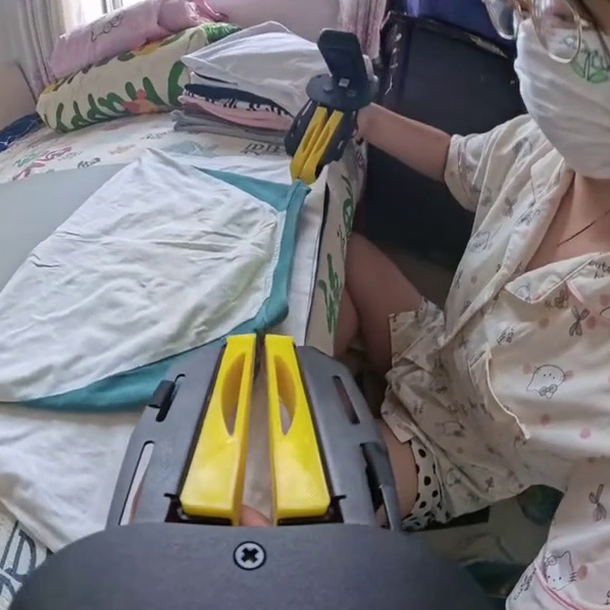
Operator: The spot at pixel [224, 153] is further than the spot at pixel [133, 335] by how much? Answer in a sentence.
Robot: From the viewpoint, the spot at pixel [224, 153] is farther than the spot at pixel [133, 335] by approximately 15.8 in.
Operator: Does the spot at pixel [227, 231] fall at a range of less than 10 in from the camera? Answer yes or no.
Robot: No.
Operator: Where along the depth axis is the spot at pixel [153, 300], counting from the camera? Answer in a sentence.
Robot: The spot at pixel [153, 300] has a depth from the camera of 12.5 in.
